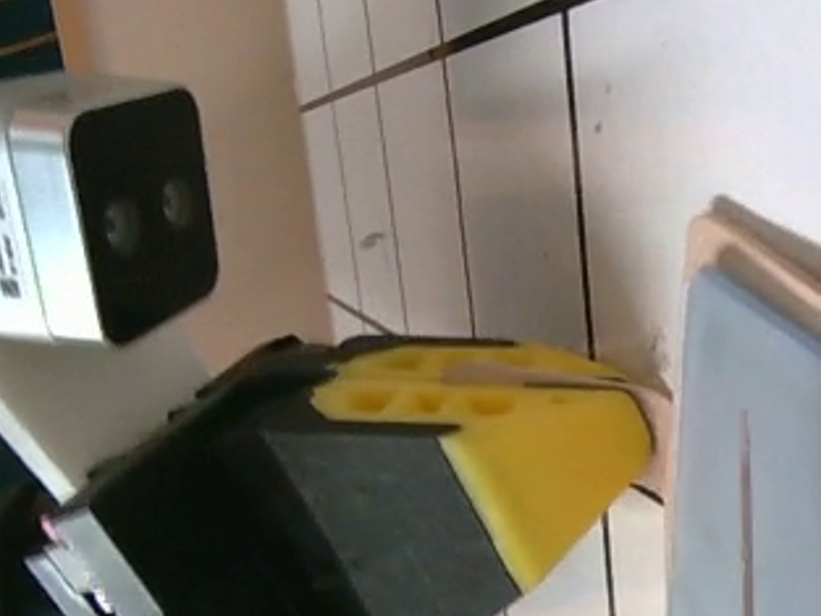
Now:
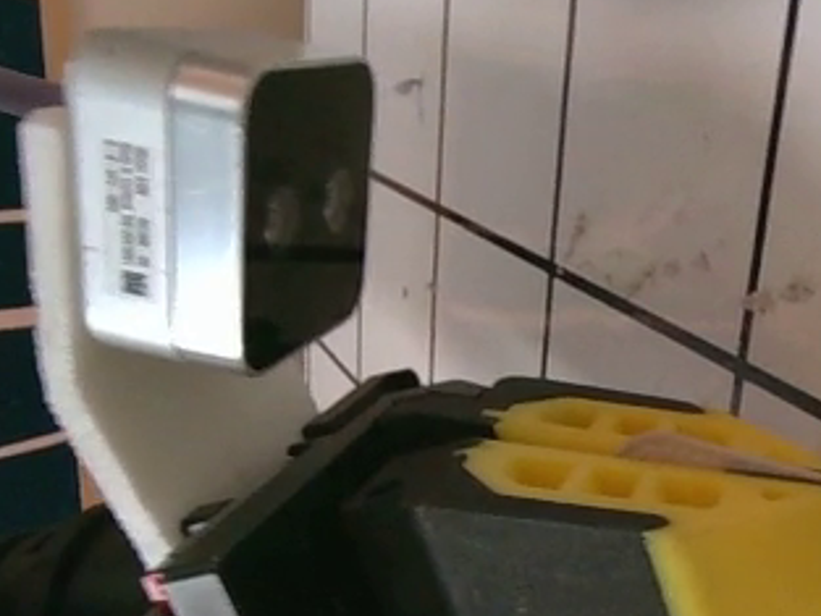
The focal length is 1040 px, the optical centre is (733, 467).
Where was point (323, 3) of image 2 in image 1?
[319, 171]
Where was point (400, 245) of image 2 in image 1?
hidden
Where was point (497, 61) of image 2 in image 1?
[420, 205]
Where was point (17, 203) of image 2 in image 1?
hidden
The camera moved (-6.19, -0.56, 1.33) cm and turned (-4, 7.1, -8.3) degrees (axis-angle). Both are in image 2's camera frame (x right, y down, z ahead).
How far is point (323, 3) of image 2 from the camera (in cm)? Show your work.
Match in image 1: (319, 171)
Lens distortion: small
With the camera's turn undone = (319, 171) rotated by (4, -7.1, 8.3) degrees = (206, -1)
Disparity in x = 206 - 323 = -117 px
Pixels from centre = 206 - 733 = -527 px
Depth = (focal length * move right - pixels from centre * move ahead) / disparity = (1040 * (-6.19) - (-527) * 1.33) / (-117) = (-6437.6 - (-700.91)) / (-117) = -5736.69 / (-117) = 49.0 cm
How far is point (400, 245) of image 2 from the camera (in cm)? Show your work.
Match in image 1: hidden, so can't triangulate
Depth: about 42.1 cm
